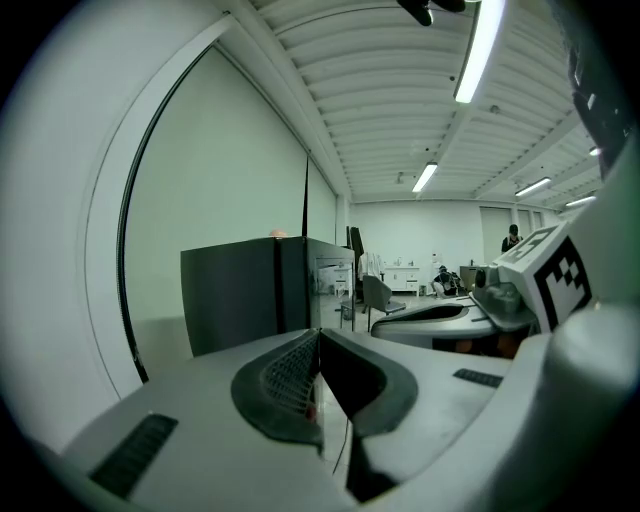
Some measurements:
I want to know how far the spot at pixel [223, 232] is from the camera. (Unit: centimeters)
The depth is 81.3 cm.
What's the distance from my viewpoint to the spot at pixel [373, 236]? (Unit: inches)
The depth is 168.3 in.
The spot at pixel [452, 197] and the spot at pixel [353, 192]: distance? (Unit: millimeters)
roughly 2989 mm
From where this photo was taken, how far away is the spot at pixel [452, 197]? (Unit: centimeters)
That's 338.6 cm.
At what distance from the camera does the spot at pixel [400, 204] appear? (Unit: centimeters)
Around 408.6 cm.
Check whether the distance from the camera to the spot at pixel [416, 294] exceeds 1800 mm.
yes
